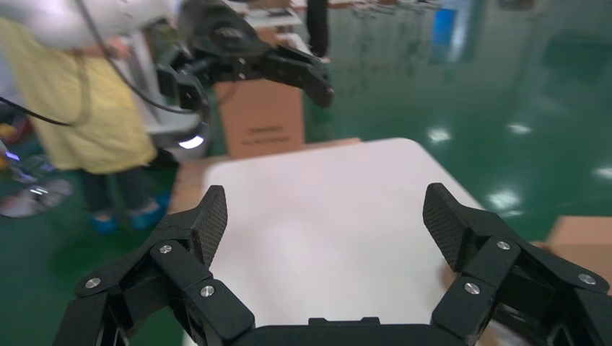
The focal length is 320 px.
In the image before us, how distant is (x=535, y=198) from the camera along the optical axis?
177.3 cm

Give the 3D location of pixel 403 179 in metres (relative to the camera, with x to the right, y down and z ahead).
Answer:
(0.225, 0.008, 0.741)

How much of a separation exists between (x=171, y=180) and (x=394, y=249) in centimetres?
191.8

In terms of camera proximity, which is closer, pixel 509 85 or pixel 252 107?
pixel 252 107

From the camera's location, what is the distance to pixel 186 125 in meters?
2.12

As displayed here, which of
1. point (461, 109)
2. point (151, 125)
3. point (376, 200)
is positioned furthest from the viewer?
point (461, 109)

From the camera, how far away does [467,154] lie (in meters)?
2.12

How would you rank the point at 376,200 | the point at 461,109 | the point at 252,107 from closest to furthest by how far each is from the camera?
the point at 376,200 < the point at 252,107 < the point at 461,109

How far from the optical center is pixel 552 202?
5.742ft

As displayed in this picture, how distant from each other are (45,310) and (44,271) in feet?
0.87

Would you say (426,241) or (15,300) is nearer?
(426,241)

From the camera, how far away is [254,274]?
52.6 centimetres

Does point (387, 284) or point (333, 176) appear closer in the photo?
point (387, 284)

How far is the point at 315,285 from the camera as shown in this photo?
1.679 feet

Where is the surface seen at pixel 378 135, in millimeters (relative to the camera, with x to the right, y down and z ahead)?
(524, -307, 2342)

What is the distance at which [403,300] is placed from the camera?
49.1cm

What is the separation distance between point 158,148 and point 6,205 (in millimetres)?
1016

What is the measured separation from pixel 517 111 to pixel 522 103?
7.36 inches

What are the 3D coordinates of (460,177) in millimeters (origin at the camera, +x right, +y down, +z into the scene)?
(937, 8, 1924)

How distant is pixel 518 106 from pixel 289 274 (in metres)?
2.91

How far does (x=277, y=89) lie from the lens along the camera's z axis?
56.43 inches

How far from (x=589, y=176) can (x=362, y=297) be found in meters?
2.18

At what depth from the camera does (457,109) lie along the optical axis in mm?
2628
